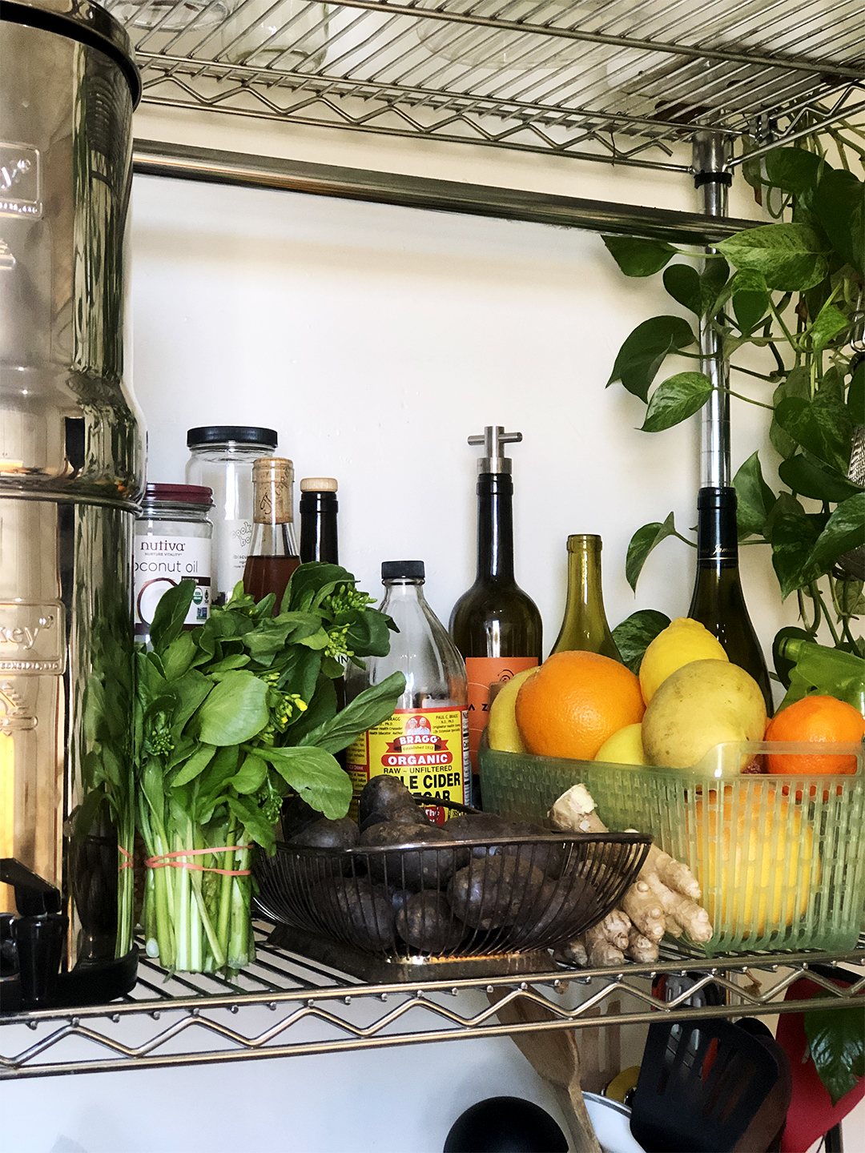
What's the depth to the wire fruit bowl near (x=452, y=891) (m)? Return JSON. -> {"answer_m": 1.19}
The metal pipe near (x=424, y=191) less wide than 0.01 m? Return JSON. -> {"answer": false}
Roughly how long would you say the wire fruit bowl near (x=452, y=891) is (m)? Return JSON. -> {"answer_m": 0.26}
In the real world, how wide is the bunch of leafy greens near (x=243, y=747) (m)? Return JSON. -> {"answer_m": 0.16}
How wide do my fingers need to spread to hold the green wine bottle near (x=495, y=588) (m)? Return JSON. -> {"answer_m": 0.06}
